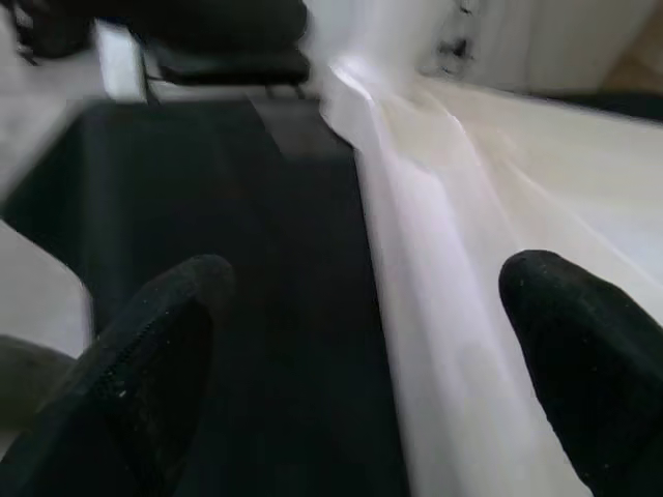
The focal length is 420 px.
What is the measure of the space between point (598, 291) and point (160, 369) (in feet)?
0.25

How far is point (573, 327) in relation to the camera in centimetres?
7.3

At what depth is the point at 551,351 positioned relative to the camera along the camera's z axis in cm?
7.9

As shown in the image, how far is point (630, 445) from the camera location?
2.43 inches

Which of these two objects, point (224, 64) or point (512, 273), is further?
point (224, 64)

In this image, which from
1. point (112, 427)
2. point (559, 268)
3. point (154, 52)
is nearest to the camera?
point (112, 427)

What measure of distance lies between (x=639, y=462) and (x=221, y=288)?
79mm

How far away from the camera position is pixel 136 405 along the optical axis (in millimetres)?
61

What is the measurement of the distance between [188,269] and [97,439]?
37 mm

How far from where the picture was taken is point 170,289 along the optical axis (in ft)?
0.25

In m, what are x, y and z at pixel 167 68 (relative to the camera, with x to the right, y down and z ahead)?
(-0.340, -0.370, 0.865)

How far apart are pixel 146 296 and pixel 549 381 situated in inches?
3.06

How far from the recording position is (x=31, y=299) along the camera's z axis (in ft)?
2.85

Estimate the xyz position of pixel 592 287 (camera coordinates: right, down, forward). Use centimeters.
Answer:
(4.8, 0.7, 7.6)

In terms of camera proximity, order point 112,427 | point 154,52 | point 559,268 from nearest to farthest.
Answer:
point 112,427 → point 559,268 → point 154,52

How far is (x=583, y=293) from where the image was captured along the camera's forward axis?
0.07m

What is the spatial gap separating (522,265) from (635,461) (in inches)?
1.66

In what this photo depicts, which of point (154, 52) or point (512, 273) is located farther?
point (154, 52)

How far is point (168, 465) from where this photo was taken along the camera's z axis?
0.07m

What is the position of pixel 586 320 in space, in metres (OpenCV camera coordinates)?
(0.043, 0.013, 0.070)

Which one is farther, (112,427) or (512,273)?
(512,273)

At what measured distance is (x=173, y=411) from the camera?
0.07 meters
